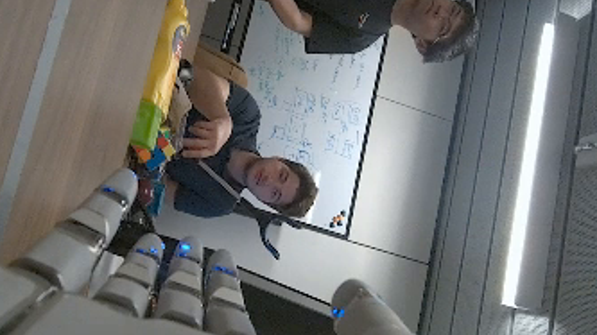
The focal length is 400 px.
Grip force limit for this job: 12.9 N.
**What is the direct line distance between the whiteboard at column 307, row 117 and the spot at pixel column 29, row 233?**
about 1.96 meters

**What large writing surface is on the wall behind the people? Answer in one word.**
Whiteboard

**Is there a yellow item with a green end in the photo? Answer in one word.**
Yes

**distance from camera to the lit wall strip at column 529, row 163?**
about 1.86 meters

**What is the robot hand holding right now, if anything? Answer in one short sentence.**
The robot hand does not appear to be holding anything.

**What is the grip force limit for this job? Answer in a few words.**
12.9 N

